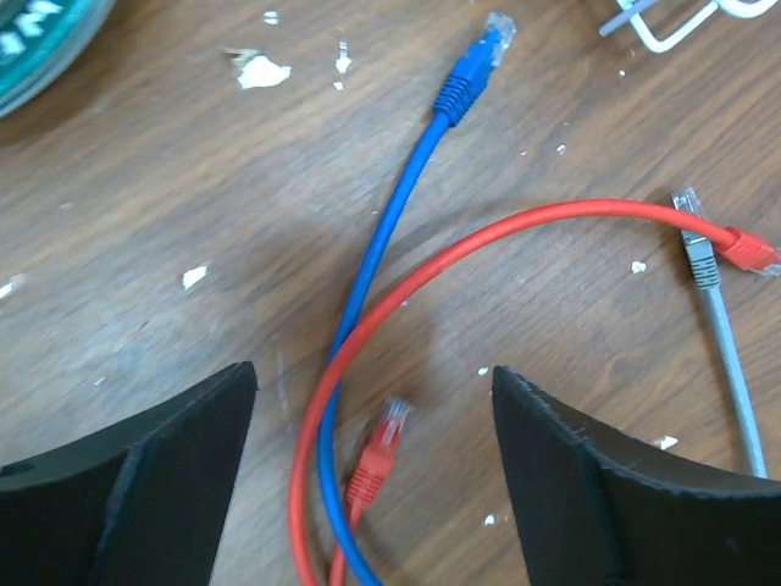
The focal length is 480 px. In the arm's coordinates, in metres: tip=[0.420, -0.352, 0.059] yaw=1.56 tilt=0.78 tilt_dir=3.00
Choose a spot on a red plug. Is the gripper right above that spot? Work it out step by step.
Red plug: pixel (377, 446)
Where the gripper would land: (363, 349)
Error right in the image ≈ 0.004 m
Error up in the image ≈ -0.038 m
Image right, in the arm's axes = (cos(yaw), sin(yaw)) = (cos(1.56), sin(1.56)) = (0.011, 1.000)
Image up, in the arm's axes = (-sin(yaw), cos(yaw)) = (-1.000, 0.011)
Move = error right × image right + error up × image up = 0.004 × (0.011, 1.000) + (-0.038) × (-1.000, 0.011) = (0.038, 0.004) m
Target = tip + move = (0.420, -0.352) + (0.038, 0.004) = (0.458, -0.348) m
Length of the move = √(0.038² + 0.004²) = 0.038 m
Lined up (within 0.02 m)? 0.038 ≥ 0.02, so no
